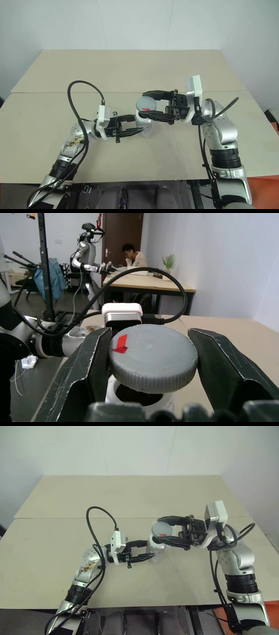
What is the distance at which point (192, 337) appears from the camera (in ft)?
0.327

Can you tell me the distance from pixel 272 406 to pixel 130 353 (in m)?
0.057

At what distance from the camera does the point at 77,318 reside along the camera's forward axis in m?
0.275

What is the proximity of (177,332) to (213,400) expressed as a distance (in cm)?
4.2

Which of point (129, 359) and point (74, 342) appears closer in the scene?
point (129, 359)

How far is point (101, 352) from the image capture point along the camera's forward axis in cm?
7.5

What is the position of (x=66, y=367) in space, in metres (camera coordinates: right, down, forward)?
(-0.026, 0.019, 0.064)

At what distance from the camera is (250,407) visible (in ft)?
0.182

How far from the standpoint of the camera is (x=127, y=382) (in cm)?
7.6

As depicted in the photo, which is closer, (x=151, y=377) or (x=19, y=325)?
(x=151, y=377)

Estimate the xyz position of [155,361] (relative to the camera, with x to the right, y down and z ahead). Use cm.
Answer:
(0.9, 2.1, 8.1)

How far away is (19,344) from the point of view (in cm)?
27.8

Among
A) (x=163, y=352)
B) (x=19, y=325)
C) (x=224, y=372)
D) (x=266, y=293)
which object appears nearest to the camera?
(x=224, y=372)

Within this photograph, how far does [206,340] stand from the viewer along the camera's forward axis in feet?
0.270

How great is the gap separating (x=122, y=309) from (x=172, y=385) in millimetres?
125

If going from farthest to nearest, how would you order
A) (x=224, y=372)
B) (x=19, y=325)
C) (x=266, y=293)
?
(x=266, y=293)
(x=19, y=325)
(x=224, y=372)

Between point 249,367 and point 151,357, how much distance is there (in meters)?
0.041

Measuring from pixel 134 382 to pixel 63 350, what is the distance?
258mm

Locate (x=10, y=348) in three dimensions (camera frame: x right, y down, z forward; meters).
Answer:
(-0.204, 0.052, 0.273)

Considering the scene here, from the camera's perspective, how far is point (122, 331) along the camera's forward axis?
0.105m

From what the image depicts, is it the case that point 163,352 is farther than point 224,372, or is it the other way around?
point 163,352

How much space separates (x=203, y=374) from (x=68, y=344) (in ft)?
0.852

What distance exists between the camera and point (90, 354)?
0.224ft
